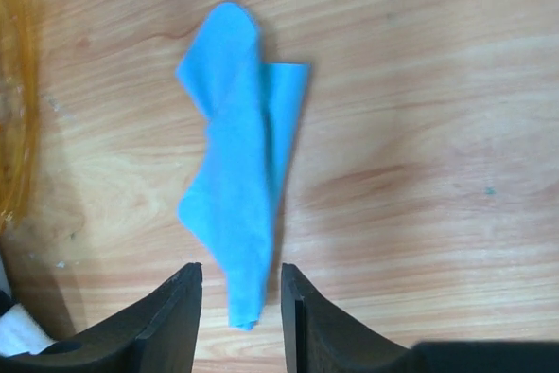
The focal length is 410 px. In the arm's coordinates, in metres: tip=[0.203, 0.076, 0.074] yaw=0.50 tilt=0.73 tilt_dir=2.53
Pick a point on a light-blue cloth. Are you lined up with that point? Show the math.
Light-blue cloth: pixel (247, 91)
Where the gripper would land, going straight down: (289, 234)
Error right in the picture ≈ -0.014 m
Error up in the picture ≈ 0.067 m
Picture right, in the arm's axes = (cos(yaw), sin(yaw)) = (cos(0.50), sin(0.50)) = (0.878, 0.479)
Picture up, in the arm's axes = (-sin(yaw), cos(yaw)) = (-0.479, 0.878)
Move = error right × picture right + error up × picture up = -0.014 × (0.878, 0.479) + 0.067 × (-0.479, 0.878) = (-0.044, 0.052) m
New position = tip + move = (0.203, 0.076) + (-0.044, 0.052) = (0.159, 0.128) m
Distance to move = √((-0.044)² + 0.052²) = 0.068 m
Lined up (within 0.02 m)? 0.068 ≥ 0.02, so no
